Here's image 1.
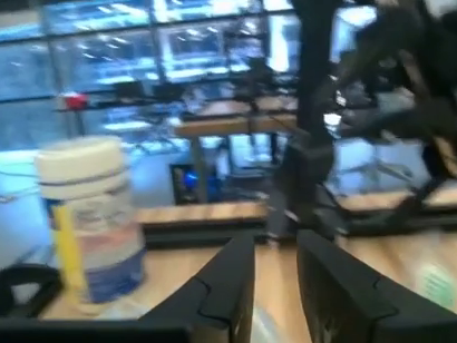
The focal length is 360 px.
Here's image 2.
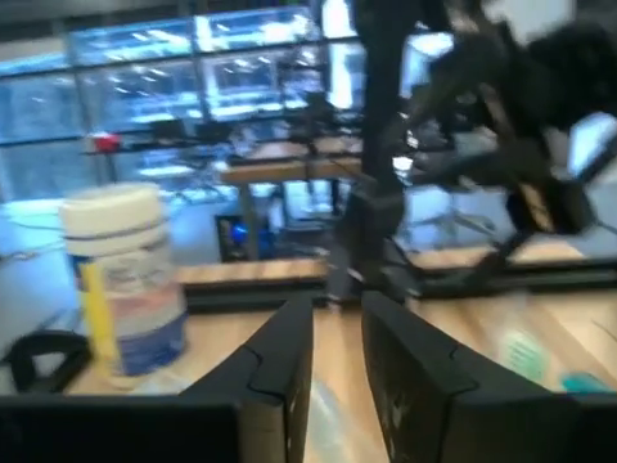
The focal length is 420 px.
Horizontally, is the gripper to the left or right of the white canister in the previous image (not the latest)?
Right
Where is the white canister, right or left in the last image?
Left
